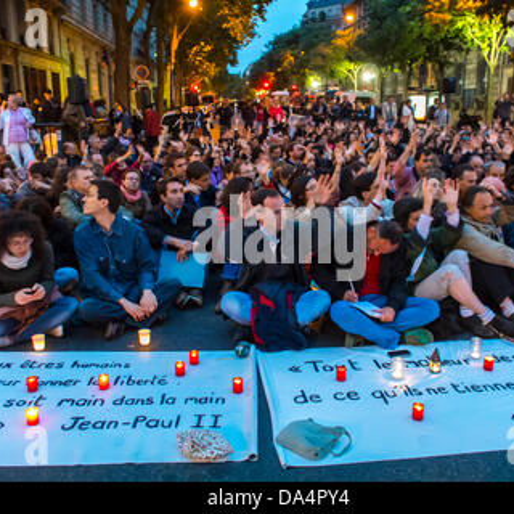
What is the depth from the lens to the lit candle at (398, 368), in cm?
395.8
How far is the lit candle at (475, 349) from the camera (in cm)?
429.3
